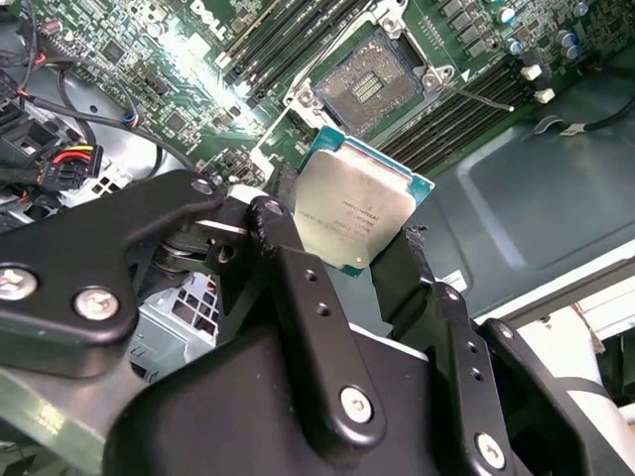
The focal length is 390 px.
camera-to-point at <238, 188> minus camera-to-point at <270, 402>? I need it in m. Reply in plain English. Around 0.060 m, I think.
Which is nearer to us in this shot, the cpu at <357, 211> or the point at <212, 383>? Reply in plain English. I'd say the point at <212, 383>.
How far into the scene is the point at <210, 174>, counting from the camera? I need it in m. Reply in plain English. Roughly 0.313 m.
